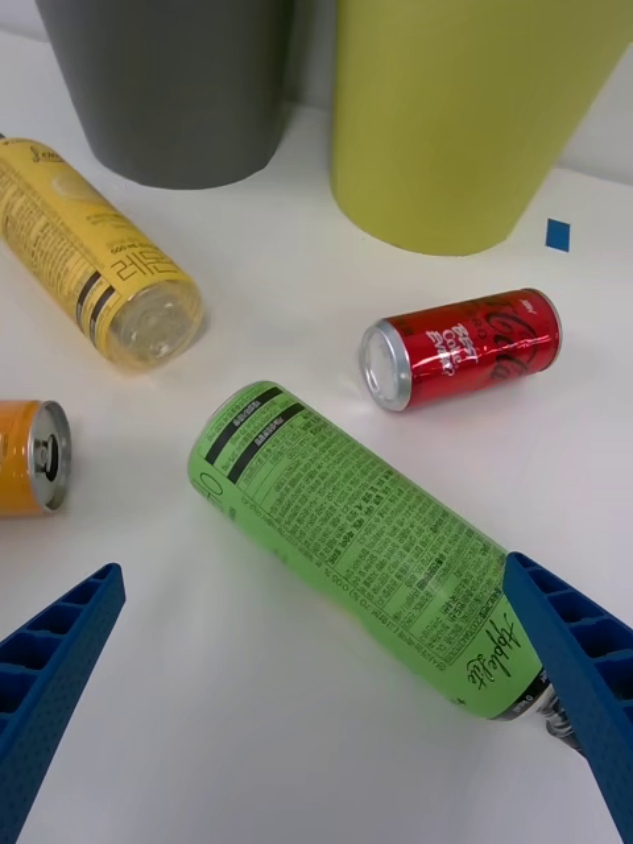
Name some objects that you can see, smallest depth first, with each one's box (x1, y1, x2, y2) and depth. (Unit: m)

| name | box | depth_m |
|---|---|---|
| green bottle | [189, 382, 550, 720] | 0.190 |
| orange can | [0, 401, 71, 517] | 0.228 |
| yellow bottle | [0, 138, 203, 369] | 0.252 |
| red soda can | [360, 289, 562, 411] | 0.268 |
| yellow bottle | [332, 0, 633, 255] | 0.293 |
| dark gray bin | [37, 0, 294, 189] | 0.333 |

